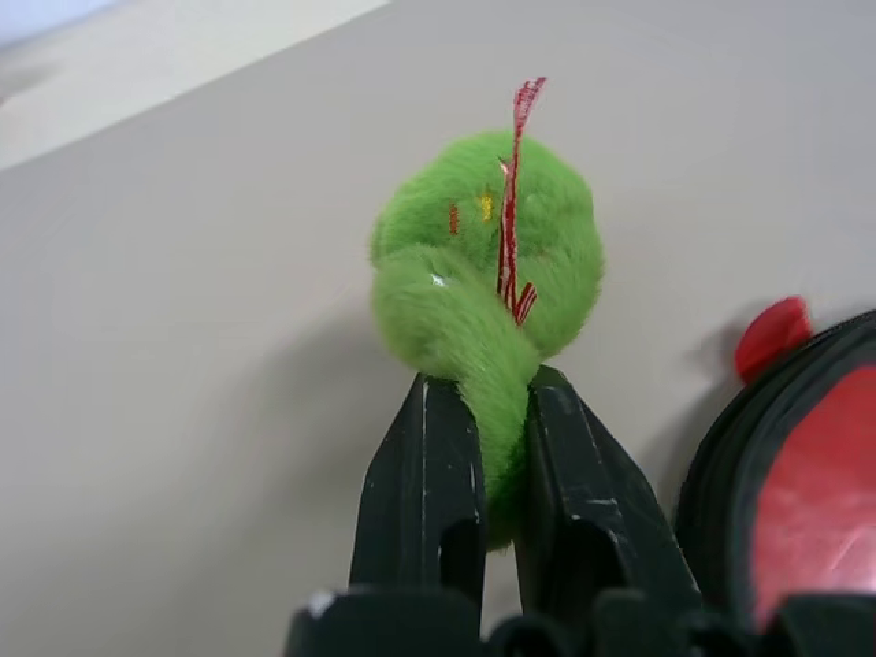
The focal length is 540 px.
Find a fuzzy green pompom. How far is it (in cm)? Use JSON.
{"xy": [445, 322], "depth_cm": 8.1}
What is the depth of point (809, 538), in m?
0.12
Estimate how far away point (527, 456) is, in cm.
7.3
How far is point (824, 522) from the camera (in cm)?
12.2
